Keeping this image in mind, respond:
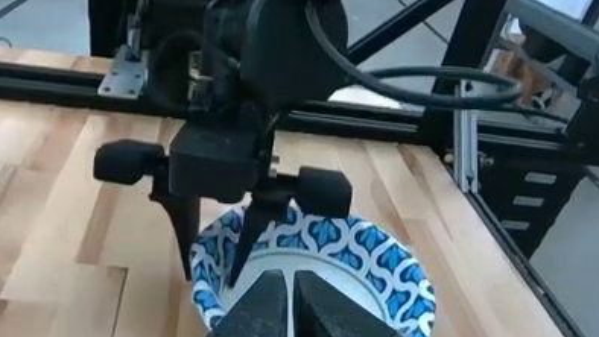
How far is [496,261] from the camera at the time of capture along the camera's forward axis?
1.655 ft

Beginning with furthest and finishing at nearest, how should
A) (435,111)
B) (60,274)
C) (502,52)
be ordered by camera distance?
(502,52) > (435,111) > (60,274)

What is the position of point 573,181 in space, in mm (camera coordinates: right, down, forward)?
(393, 21, 758)

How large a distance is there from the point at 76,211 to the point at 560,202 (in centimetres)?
67.9

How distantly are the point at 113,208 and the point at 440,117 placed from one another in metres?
0.442

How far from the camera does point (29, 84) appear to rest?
60.7cm

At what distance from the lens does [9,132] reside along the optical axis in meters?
0.523

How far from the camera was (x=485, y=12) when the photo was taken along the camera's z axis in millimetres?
623

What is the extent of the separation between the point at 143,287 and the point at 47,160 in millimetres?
213

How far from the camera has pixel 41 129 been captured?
54.4cm

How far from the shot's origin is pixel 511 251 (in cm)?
52.4

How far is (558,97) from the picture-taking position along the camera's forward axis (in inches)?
122.63

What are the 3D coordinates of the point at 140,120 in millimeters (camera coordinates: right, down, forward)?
(-201, -60, 608)

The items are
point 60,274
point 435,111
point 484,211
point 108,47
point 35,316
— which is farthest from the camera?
point 108,47

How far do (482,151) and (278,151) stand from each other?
0.297 meters

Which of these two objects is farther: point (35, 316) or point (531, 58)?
point (531, 58)

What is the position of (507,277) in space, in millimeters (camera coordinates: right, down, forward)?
(196, 104, 485)

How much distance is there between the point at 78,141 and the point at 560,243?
223.4cm

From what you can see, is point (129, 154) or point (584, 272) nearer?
point (129, 154)

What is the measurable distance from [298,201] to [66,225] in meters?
0.217

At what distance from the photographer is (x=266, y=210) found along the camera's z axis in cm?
34.8

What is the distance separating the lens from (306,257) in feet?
1.421
